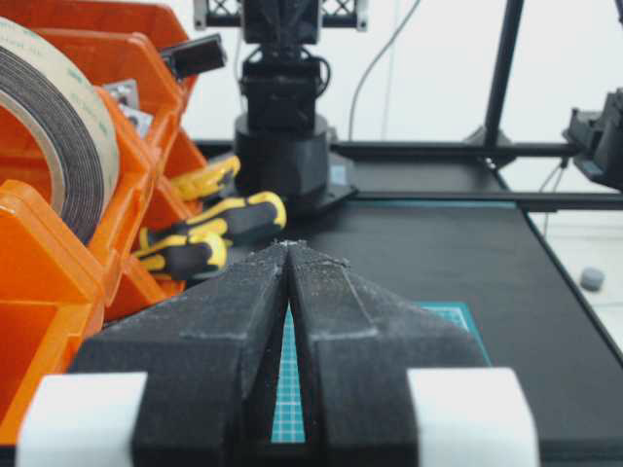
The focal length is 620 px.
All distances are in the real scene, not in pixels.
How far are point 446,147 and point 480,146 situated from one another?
0.050 metres

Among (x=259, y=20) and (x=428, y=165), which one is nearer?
(x=259, y=20)

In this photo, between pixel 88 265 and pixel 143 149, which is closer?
pixel 88 265

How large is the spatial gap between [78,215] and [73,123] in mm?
39

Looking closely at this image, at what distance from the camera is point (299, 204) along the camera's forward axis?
0.719m

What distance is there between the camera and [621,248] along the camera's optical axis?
1939mm

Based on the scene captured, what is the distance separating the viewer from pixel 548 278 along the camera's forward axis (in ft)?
2.136

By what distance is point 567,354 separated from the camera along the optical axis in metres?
0.550

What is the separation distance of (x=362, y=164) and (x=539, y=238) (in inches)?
10.47

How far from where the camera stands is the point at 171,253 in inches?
14.43

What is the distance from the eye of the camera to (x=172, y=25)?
447 mm

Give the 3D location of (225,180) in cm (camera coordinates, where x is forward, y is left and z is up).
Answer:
(46.9, 5.7, 3.8)

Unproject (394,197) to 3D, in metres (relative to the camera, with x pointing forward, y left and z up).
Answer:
(0.773, -0.118, 0.040)

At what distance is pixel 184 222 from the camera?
1.297 ft

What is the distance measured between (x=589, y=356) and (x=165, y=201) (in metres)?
0.398

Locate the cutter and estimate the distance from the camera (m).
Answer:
(206, 177), 0.464 m

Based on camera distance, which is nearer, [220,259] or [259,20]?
[220,259]

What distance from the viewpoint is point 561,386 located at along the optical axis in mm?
517
